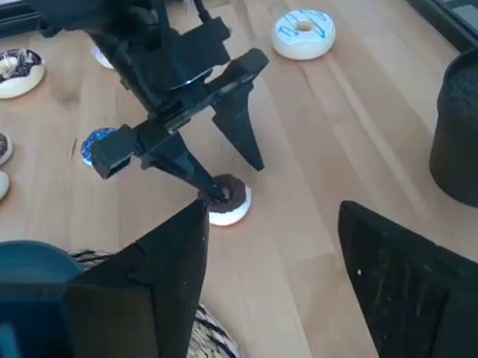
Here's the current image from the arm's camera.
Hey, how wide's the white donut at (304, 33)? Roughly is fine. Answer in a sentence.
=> That'd be about 8cm.
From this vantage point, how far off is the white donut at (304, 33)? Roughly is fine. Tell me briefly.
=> Close to 44cm.
